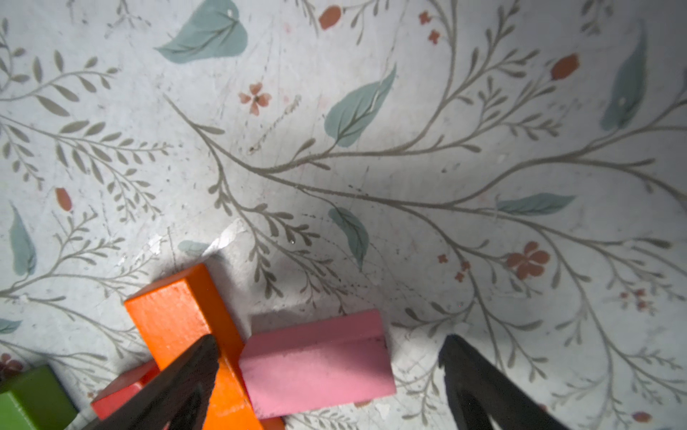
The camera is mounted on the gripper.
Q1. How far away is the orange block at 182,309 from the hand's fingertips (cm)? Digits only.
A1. 6.1

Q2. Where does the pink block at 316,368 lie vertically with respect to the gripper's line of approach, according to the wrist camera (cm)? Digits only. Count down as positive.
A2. +0.7

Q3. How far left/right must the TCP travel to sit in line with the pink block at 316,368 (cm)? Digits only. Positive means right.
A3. -0.8

